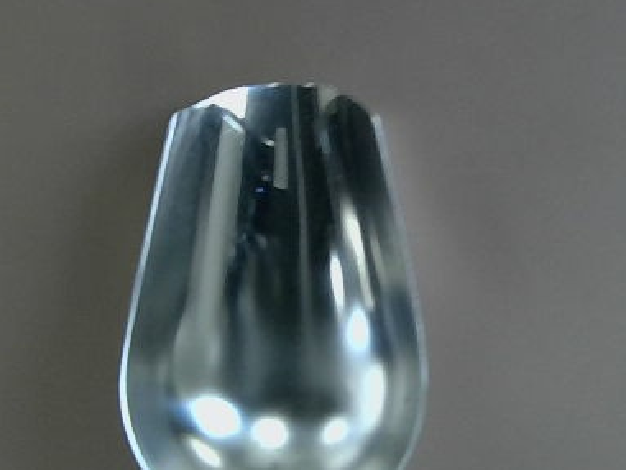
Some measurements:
**Question:** Say the depth of point <304, 171>. Answer in cm. Round it.
**Answer:** About 27 centimetres.

**Question:** Say the depth of point <32, 391>. Answer in cm. Round it.
**Answer:** About 31 centimetres.

**Question:** Say the depth of point <92, 400>. Answer in cm. Round it.
**Answer:** About 31 centimetres.

